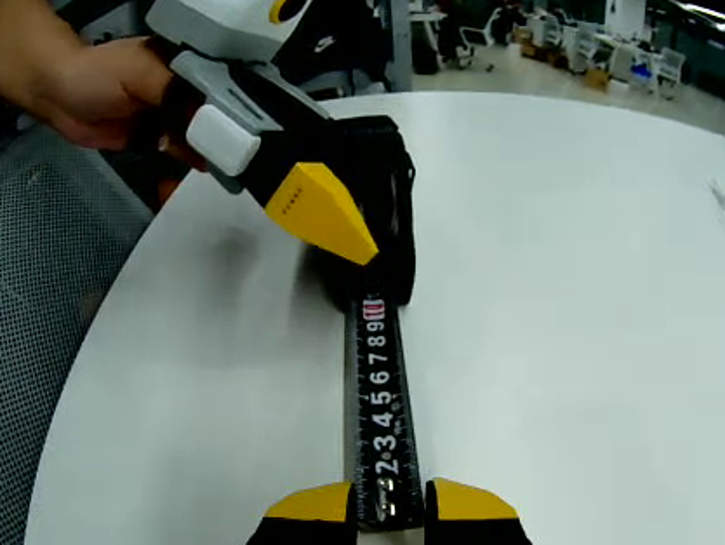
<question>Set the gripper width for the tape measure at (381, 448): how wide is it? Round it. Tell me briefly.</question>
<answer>Around 0.02 m across.</answer>
